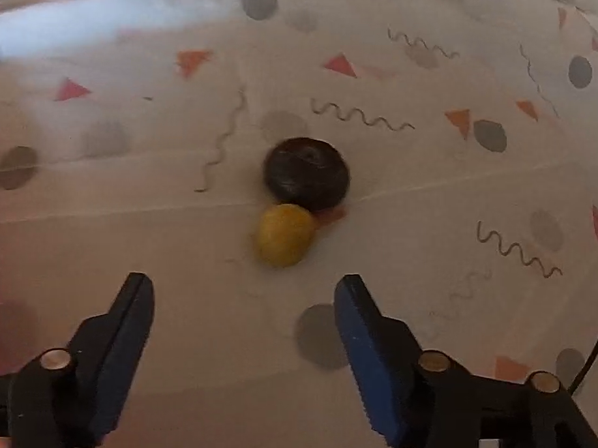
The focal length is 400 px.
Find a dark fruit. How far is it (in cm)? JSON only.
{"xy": [305, 173], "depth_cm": 19.1}
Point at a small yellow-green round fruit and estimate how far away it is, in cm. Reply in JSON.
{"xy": [287, 226], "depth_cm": 17.4}
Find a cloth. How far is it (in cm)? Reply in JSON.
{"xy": [113, 114], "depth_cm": 23.0}
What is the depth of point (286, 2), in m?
0.303
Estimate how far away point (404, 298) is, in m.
0.176
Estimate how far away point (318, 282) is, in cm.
17.9
